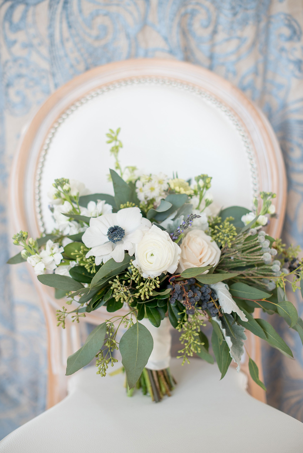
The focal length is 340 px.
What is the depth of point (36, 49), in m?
0.640
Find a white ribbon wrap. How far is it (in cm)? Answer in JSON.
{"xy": [159, 344], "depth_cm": 51.9}
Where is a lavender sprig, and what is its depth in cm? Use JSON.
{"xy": [183, 226], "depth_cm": 39.8}
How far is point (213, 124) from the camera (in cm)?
60.0
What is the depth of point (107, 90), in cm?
60.4
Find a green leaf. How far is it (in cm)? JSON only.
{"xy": [135, 351], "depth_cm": 37.2}
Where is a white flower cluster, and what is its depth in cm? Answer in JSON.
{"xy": [68, 207], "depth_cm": 46.7}
